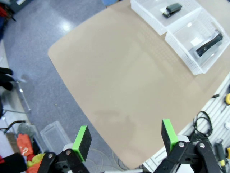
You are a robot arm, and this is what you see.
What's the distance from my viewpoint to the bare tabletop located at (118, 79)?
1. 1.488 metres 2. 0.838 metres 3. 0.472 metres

3. 0.472 metres

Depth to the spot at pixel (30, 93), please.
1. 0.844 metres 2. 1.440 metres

2. 1.440 metres

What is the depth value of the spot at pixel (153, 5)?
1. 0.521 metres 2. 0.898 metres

1. 0.521 metres

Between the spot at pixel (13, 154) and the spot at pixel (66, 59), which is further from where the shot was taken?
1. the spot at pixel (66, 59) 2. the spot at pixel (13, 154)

2. the spot at pixel (13, 154)

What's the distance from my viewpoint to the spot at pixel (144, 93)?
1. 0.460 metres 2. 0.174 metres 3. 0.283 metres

1. 0.460 metres

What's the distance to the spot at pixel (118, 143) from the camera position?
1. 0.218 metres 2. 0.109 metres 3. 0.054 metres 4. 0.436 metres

4. 0.436 metres

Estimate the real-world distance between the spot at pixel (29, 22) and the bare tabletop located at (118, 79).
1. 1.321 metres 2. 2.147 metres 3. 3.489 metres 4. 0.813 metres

2. 2.147 metres

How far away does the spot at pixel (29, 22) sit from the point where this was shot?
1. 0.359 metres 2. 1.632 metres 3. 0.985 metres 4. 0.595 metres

2. 1.632 metres

